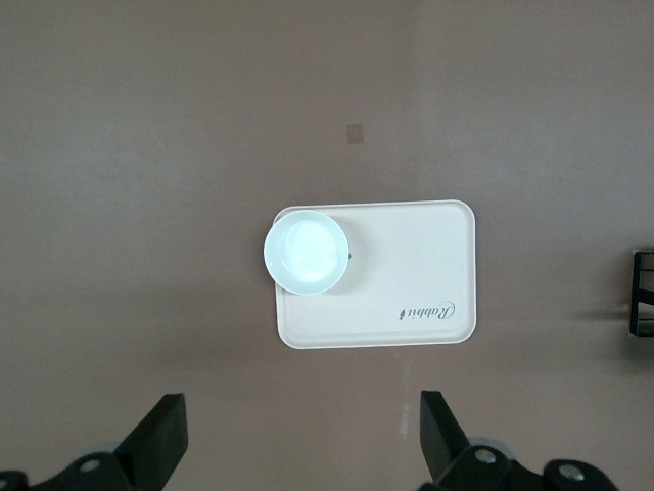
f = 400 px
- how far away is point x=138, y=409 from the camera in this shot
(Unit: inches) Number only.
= 24.8
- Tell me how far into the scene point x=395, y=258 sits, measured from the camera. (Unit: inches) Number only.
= 23.9
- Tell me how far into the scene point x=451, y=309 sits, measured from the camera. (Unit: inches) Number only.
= 24.0
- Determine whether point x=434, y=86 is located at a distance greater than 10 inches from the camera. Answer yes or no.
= Yes.
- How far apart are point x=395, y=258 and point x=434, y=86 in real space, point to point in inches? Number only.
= 10.3
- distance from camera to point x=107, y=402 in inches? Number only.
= 24.8
